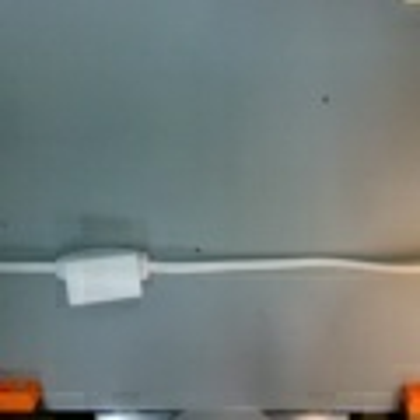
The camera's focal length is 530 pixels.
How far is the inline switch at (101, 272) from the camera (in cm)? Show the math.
Physical span ≈ 3.4 cm
Edge pixels: (101, 250), (101, 302)
Span in pixels = 302 − 250 = 52 px
Depth = focal length × physical span ÷ span in pixels = 530 × 3.4 ÷ 52 = 34.7 cm
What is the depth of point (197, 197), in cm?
33.3
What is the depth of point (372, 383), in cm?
38.2
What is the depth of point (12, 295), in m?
0.36
